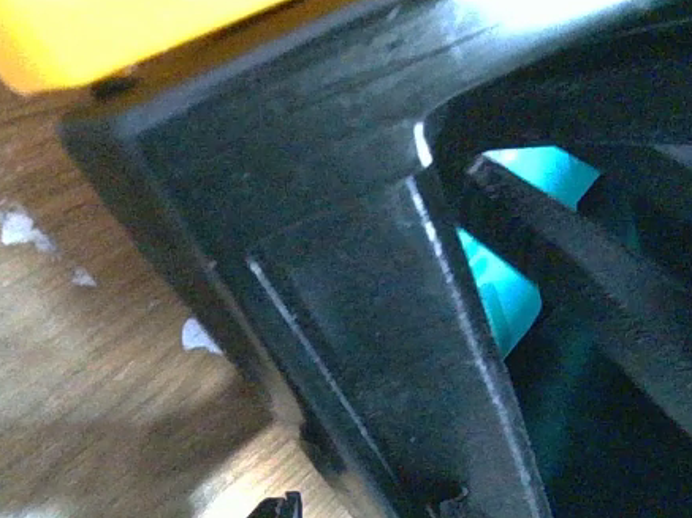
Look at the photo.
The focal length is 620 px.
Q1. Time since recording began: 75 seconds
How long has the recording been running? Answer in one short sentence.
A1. The recording has been running for 75 seconds.

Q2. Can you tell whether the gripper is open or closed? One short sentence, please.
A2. I can't tell, because the gripper's fingers aren't clearly visible in this view.

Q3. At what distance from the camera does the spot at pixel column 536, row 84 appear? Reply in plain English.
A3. About 7.7 centimeters.

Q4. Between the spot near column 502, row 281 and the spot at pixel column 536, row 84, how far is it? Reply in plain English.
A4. Straight line: 6.6 centimeters.

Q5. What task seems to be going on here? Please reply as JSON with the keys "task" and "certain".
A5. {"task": "unclear; the camera is very close to a black plastic object on a wooden surface", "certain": false}

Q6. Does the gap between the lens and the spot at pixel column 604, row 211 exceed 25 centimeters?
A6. No

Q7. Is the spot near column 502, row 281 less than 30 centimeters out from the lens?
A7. Yes

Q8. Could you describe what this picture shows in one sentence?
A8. It is a blurry close-up of a black plastic object with openings showing something teal, on a wood-grain surface with small whitish patches and something yellow in the top-left corner.

